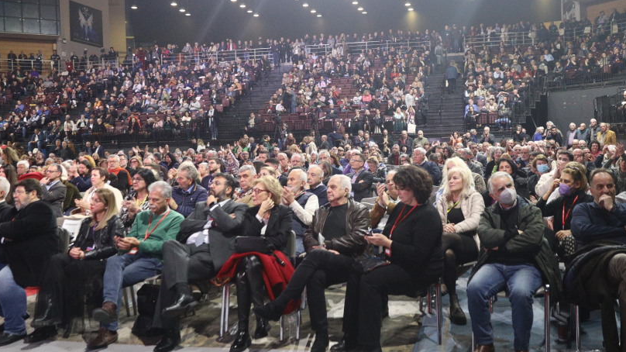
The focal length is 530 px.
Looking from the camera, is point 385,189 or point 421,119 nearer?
point 385,189

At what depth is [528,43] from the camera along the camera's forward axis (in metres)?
19.1

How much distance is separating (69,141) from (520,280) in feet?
53.3

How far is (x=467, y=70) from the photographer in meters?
17.7

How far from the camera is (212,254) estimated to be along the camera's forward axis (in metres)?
4.41

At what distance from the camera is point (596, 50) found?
16.0m

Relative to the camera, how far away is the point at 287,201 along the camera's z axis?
4.51m

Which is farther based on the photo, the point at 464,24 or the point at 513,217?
the point at 464,24

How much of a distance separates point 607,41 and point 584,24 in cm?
207

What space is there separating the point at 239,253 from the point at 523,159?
5.04 metres

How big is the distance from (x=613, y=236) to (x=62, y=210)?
5.78 meters

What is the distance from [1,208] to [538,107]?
576 inches

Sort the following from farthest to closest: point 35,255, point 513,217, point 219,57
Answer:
point 219,57 → point 35,255 → point 513,217

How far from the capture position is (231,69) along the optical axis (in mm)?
21945

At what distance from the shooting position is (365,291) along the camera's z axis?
3712mm

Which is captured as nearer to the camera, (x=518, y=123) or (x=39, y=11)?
(x=518, y=123)

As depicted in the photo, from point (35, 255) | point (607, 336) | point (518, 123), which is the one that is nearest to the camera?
point (607, 336)

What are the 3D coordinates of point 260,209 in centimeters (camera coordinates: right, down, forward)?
(-41, 26, 433)

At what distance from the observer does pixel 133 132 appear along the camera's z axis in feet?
58.0

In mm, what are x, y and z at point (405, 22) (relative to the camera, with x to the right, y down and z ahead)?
(4956, -8225, 27868)

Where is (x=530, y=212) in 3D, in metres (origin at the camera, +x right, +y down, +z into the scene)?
(1.56, 0.26, 3.74)

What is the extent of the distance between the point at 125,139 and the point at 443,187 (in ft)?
48.5

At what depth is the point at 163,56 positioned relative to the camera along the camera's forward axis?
80.3 ft
